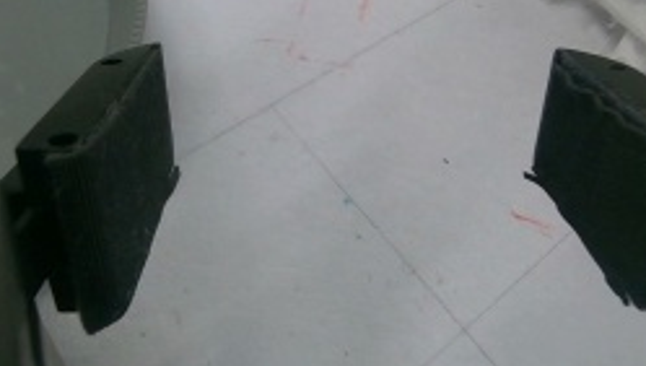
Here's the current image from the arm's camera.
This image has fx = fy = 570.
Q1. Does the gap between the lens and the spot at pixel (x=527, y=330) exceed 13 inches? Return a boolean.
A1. false

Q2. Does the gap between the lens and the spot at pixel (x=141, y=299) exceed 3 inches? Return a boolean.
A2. true

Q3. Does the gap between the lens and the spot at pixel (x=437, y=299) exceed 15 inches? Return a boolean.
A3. false

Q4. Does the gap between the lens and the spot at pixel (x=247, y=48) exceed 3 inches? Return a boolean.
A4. true

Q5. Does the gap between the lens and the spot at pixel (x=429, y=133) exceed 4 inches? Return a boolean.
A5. true

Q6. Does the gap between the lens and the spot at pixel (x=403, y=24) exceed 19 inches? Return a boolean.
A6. false

